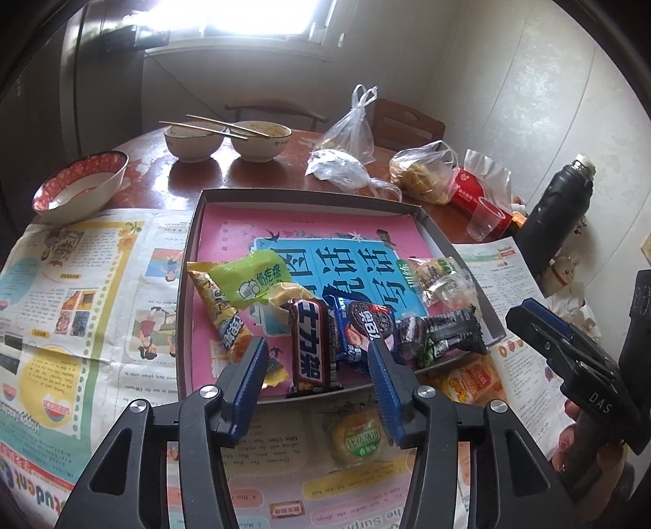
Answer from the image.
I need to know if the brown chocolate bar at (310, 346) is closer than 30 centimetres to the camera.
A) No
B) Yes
B)

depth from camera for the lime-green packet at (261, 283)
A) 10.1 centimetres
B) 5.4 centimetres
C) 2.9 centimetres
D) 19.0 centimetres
D)

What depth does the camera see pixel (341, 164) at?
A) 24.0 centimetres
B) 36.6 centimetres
B)

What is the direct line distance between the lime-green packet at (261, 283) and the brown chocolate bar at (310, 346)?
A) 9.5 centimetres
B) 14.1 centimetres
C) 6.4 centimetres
C)

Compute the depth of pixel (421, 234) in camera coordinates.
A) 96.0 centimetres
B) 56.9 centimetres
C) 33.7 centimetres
C)

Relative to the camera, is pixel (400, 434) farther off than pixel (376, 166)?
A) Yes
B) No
B)

